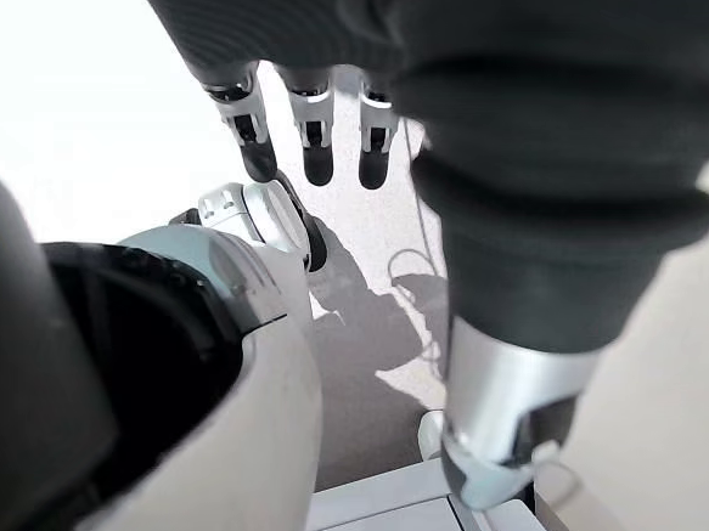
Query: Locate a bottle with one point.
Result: I'd need a view that shows the bottle, and this one doesn't.
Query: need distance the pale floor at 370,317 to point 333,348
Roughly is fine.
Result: 97 mm.
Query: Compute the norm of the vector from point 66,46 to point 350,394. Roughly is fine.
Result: 767 mm.
